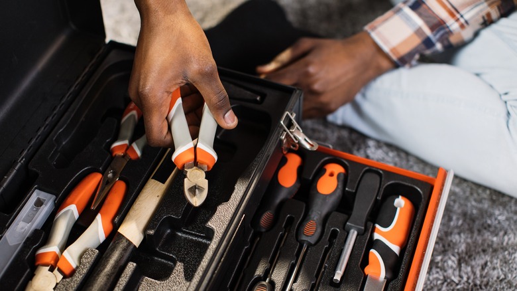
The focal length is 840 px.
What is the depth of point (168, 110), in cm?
94.1
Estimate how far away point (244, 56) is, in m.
1.232
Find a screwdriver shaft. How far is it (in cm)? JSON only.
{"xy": [345, 255], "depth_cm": 97.8}
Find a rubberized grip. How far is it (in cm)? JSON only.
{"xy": [66, 220], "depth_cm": 94.2}
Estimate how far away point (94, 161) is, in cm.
99.9
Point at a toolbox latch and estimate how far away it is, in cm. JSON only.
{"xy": [294, 135], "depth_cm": 101.0}
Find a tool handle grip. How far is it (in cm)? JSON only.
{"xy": [93, 230], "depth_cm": 93.5}
